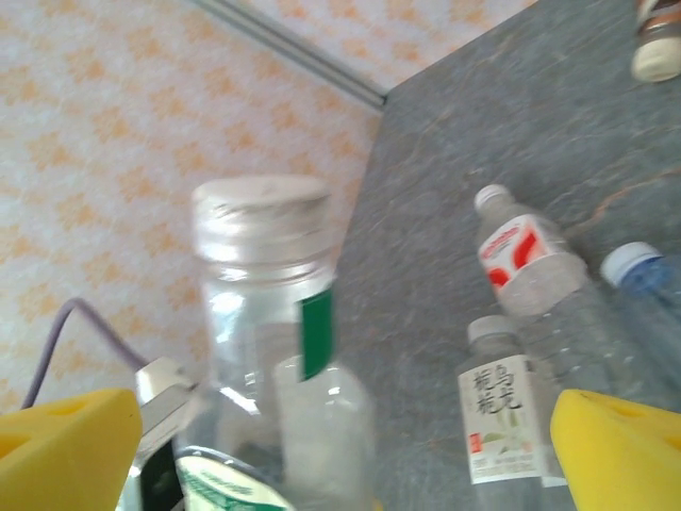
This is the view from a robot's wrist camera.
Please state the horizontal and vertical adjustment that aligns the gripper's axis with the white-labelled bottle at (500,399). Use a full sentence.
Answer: It's 4.4 inches right and 6.1 inches down in the gripper's frame.
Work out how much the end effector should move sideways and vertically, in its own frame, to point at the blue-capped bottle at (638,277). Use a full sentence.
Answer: It's 7.2 inches right and 2.1 inches down in the gripper's frame.
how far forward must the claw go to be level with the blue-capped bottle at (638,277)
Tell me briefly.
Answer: I'd say 6.1 inches.
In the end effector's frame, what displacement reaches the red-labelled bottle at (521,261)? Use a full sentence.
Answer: The gripper should go 5.2 inches right, 2.7 inches down and 8.1 inches forward.
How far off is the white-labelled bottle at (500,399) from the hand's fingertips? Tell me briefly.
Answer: 9.7 inches, roughly.
